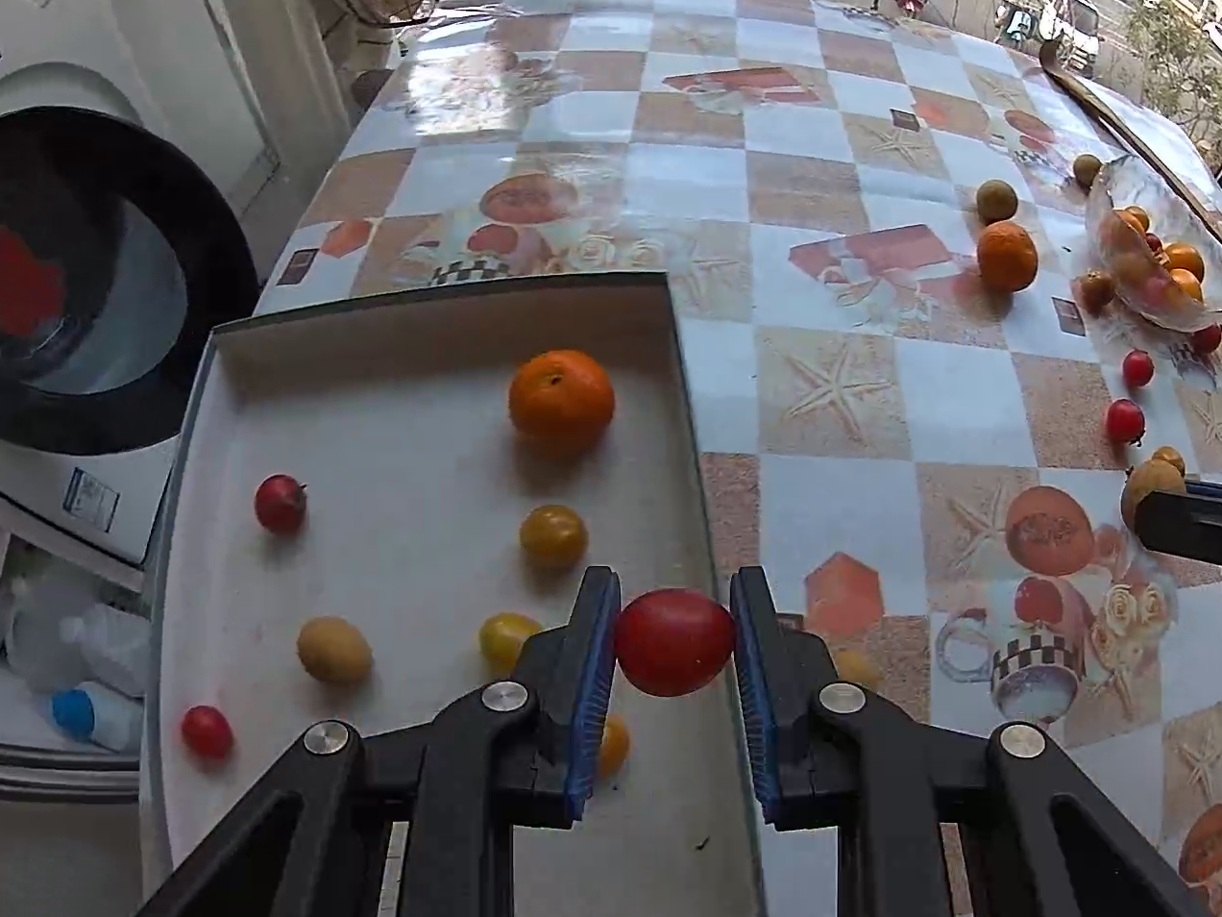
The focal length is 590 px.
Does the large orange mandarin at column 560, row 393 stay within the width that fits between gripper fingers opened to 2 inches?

Yes.

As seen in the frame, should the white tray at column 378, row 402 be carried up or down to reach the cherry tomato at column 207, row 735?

Down.

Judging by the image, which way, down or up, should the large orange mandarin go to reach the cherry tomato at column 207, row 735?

Down.

